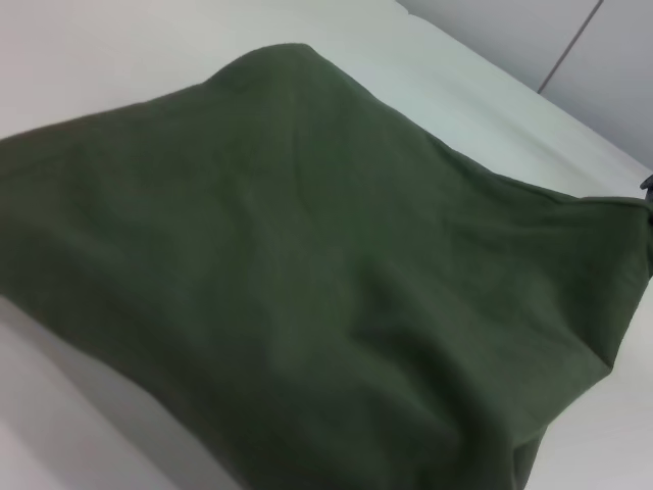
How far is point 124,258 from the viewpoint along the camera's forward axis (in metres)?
0.219

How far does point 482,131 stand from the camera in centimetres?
59.7

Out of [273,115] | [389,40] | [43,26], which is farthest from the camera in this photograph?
[389,40]

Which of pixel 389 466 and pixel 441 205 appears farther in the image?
pixel 441 205

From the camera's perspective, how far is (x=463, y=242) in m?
0.327

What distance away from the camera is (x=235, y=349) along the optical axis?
0.211 meters

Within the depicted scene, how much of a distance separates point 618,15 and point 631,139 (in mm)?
150

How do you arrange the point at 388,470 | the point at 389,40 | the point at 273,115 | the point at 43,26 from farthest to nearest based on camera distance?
the point at 389,40, the point at 43,26, the point at 273,115, the point at 388,470

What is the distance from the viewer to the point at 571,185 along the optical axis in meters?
0.582

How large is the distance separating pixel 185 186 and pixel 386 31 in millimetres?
535

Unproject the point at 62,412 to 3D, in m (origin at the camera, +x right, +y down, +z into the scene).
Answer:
(-0.081, 0.051, 0.197)

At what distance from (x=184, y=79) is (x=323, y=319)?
240 millimetres

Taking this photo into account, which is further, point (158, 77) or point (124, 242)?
point (158, 77)

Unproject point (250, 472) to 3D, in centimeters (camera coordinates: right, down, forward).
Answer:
(-2.3, 7.3, 20.4)

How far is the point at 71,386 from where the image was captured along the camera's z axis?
206mm

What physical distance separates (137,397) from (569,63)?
0.755 metres

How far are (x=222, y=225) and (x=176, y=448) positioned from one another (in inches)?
3.57

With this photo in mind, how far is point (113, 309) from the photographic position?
0.210 m

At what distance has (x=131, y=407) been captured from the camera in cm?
20.8

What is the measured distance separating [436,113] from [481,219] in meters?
0.260

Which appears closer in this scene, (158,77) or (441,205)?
(441,205)

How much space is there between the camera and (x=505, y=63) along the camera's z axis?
839 mm

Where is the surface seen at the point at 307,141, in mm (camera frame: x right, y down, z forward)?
(-6, -55, 315)
